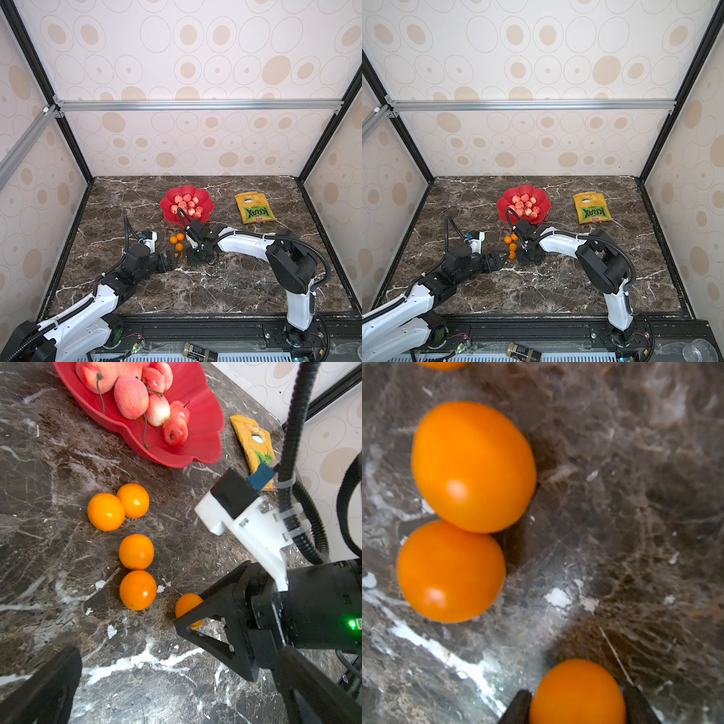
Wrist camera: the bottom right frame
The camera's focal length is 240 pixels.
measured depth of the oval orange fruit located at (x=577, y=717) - 7cm
